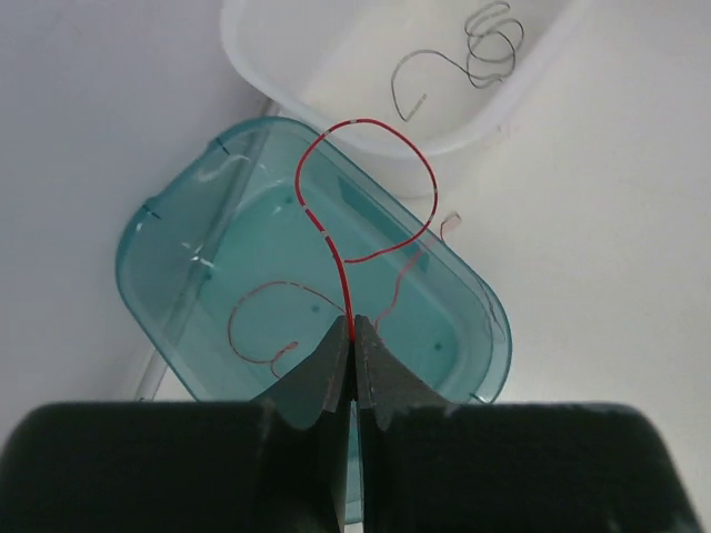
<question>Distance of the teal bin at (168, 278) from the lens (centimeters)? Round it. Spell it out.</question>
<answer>forty-seven centimetres</answer>
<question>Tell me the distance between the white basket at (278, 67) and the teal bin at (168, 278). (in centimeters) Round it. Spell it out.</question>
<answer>twenty-six centimetres</answer>
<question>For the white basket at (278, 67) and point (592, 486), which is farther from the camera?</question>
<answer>the white basket at (278, 67)</answer>
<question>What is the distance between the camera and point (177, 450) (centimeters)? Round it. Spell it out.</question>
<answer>three centimetres</answer>
